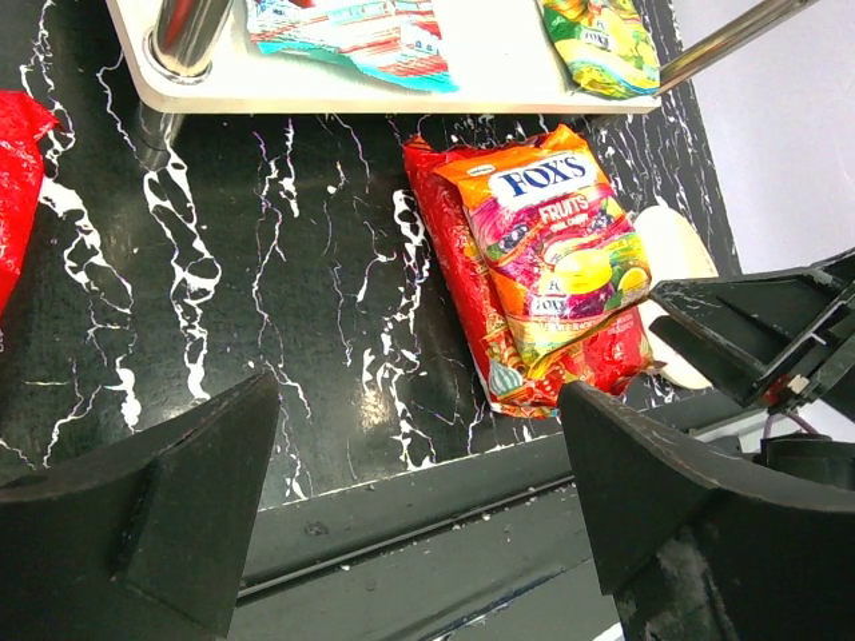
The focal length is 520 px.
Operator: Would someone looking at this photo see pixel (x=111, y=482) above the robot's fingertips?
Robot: No.
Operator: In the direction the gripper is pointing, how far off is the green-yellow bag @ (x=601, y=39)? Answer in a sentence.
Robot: Along where the gripper points, the separation between its tips and the green-yellow bag @ (x=601, y=39) is 37.3 centimetres.
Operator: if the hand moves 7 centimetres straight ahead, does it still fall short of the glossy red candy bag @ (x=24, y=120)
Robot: Yes
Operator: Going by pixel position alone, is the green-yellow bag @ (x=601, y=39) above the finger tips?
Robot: Yes.
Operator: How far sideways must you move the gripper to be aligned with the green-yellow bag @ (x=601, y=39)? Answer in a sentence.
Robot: With respect to the gripper tips, the lateral displacement of the green-yellow bag @ (x=601, y=39) is 14.1 centimetres right.
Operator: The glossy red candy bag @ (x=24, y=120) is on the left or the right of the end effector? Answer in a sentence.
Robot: To center on the glossy red candy bag @ (x=24, y=120), the arm must translate left.
